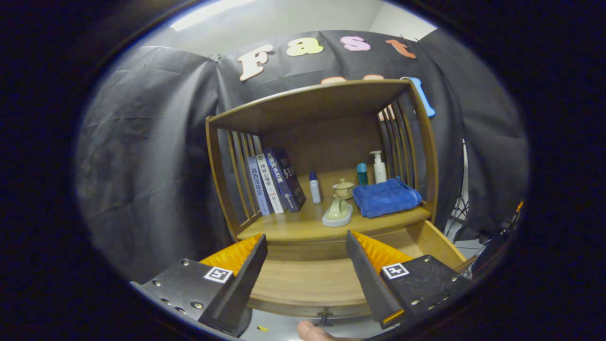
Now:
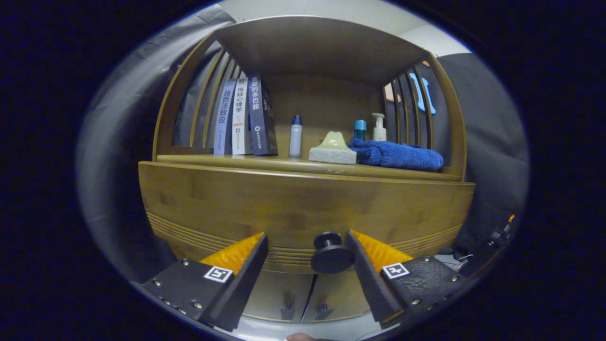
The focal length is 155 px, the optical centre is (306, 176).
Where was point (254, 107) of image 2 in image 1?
[279, 180]
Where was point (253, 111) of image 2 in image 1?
[279, 183]
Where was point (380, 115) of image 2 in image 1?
[377, 152]
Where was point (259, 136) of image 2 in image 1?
[289, 200]
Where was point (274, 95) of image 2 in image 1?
[288, 152]
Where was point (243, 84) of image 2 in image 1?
[263, 161]
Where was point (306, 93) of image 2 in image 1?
[312, 143]
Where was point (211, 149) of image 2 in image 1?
[260, 213]
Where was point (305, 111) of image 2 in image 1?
[317, 158]
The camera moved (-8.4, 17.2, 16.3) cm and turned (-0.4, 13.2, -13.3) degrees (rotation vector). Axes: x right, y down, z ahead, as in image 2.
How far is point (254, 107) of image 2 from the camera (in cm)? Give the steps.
Same point in image 1: (279, 180)
Lens distortion: too large to triangulate
Estimated depth ≈ 33.7 cm
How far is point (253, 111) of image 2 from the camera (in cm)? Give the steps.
Same point in image 1: (279, 183)
Lens distortion: too large to triangulate
Estimated depth ≈ 33.9 cm
